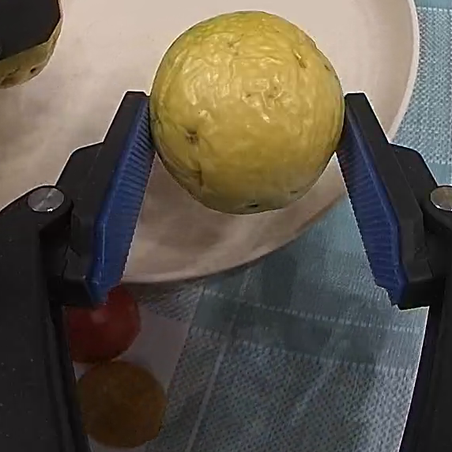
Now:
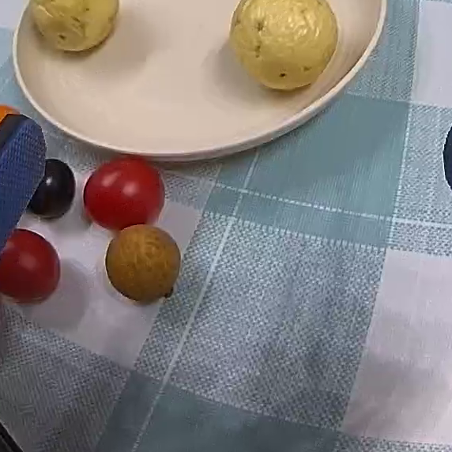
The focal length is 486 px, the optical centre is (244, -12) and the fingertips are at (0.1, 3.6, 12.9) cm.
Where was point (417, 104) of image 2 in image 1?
out of view
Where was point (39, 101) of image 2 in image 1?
out of view
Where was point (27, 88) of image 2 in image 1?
out of view
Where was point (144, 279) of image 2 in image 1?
[122, 432]
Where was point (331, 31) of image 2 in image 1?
[326, 95]
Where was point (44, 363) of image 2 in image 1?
out of view
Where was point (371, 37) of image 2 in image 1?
[402, 71]
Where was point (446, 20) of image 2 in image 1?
out of view
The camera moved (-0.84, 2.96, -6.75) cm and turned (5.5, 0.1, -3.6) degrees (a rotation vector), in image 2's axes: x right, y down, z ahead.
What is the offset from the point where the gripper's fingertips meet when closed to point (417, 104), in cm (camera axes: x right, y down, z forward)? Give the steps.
Same point in image 1: out of view, so can't triangulate
Depth by eye ≈ 21.7 cm
Right of the camera ≈ 8.3 cm
Down from the camera ≈ 5.6 cm
Offset = (right, down, depth) - fingertips = (8.3, 5.6, 21.7) - (0.1, 3.6, 12.9) = (8.2, 2.0, 8.8) cm
Would the fingertips close on that exact spot? no
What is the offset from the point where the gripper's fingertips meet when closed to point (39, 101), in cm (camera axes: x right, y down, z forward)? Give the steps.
Same point in image 1: out of view, so can't triangulate
Depth by eye ≈ 21.5 cm
Right of the camera ≈ -9.9 cm
Down from the camera ≈ 5.5 cm
Offset = (right, down, depth) - fingertips = (-9.9, 5.5, 21.5) - (0.1, 3.6, 12.9) = (-10.0, 1.9, 8.6) cm
Would the fingertips close on that exact spot? no
